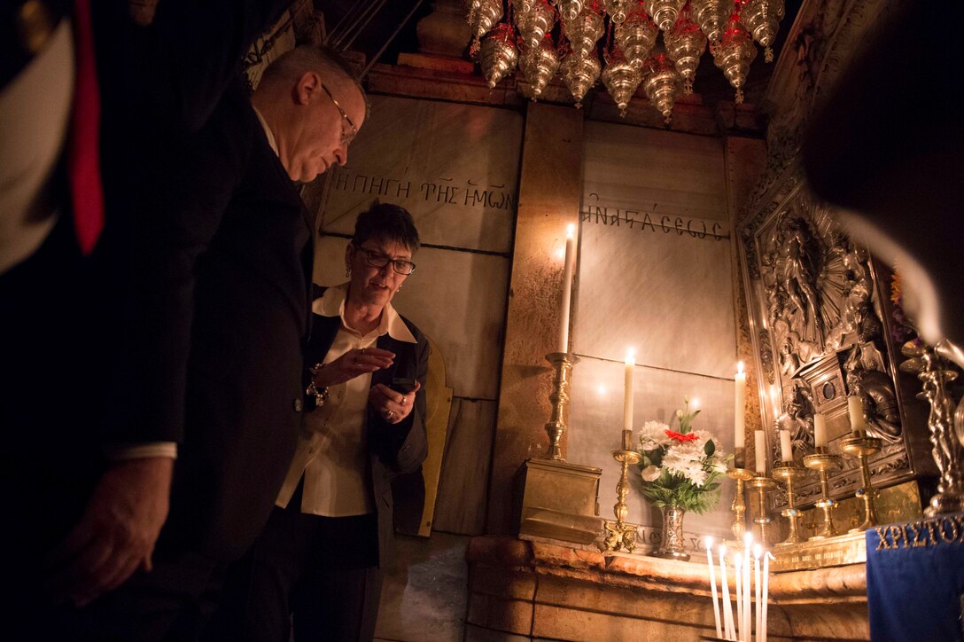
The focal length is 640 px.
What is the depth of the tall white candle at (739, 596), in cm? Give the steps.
Edge pixels: (738, 552), (740, 640)
Real size ≈ 30.9 cm
Apparent size = √((740 - 738)² + (640 - 552)²) = 88 px
Distance from the camera = focal length × real size / apparent size = 640 × 30.9 / 88 = 224.7 cm
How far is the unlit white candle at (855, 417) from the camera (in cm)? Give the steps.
Edge pixels: (855, 395), (859, 435)
Real size ≈ 14.3 cm
Apparent size = √((859 - 855)² + (435 - 395)²) = 40 px
Distance from the camera = focal length × real size / apparent size = 640 × 14.3 / 40 = 228.8 cm
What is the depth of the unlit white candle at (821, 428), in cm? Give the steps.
Edge pixels: (818, 412), (820, 447)
Real size ≈ 14.1 cm
Apparent size = √((820 - 818)² + (447 - 412)²) = 35 px
Distance from the camera = focal length × real size / apparent size = 640 × 14.1 / 35 = 257.8 cm
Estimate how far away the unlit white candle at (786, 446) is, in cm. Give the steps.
Edge pixels: (784, 429), (787, 462)
Real size ≈ 13.9 cm
Apparent size = √((787 - 784)² + (462 - 429)²) = 33 px
Distance from the camera = focal length × real size / apparent size = 640 × 13.9 / 33 = 269.6 cm
